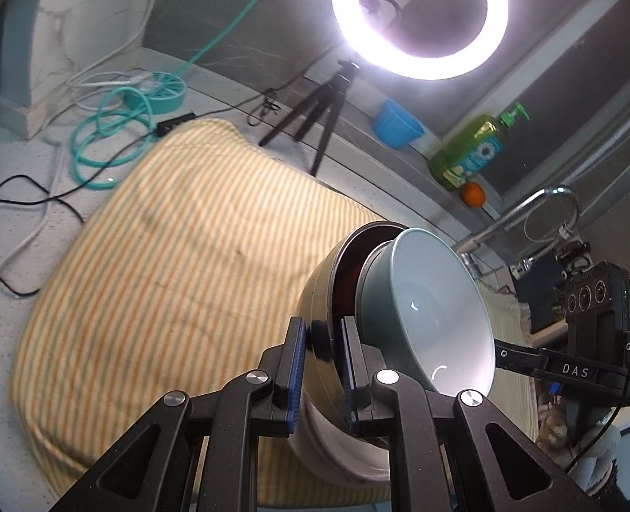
Operator: How far away from the viewer does point (536, 172) sit? Roughly is fine.
Robot: 0.64 meters.
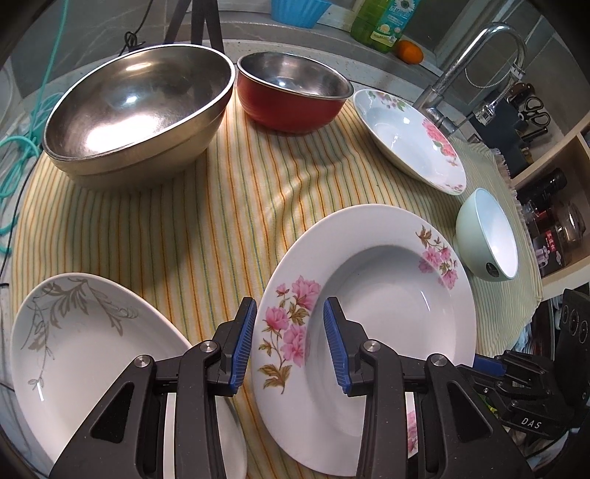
Operator: How far away from the viewer does point (246, 343) sit? Roughly is fine.
Robot: 0.09 meters.
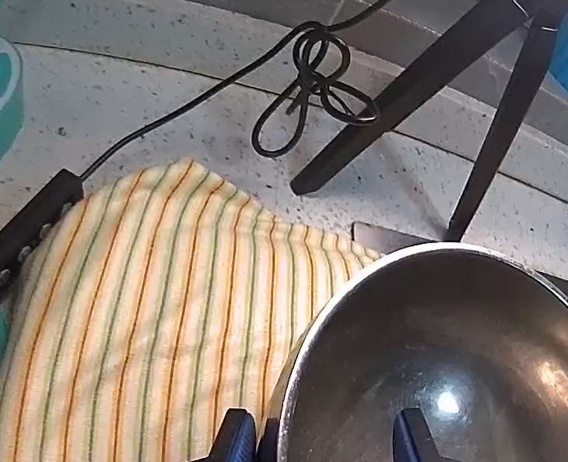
Operator: How far away from the viewer does point (534, 322) sit? Roughly is fine.
Robot: 0.16 meters.
